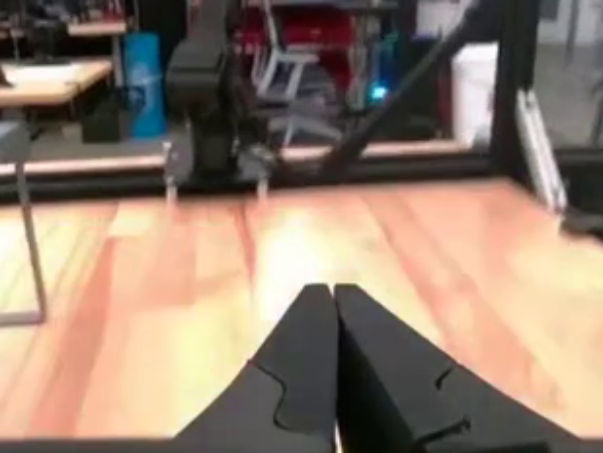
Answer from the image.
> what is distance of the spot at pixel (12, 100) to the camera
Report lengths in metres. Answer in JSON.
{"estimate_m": 1.920}
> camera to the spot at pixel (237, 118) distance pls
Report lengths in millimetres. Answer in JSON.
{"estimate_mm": 747}
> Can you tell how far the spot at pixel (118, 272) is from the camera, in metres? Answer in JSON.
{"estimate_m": 0.568}
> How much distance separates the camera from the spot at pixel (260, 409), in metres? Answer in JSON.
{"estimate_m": 0.065}
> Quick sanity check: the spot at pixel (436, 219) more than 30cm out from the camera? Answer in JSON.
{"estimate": true}
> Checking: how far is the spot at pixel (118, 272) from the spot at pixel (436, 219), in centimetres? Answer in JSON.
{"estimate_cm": 33.0}
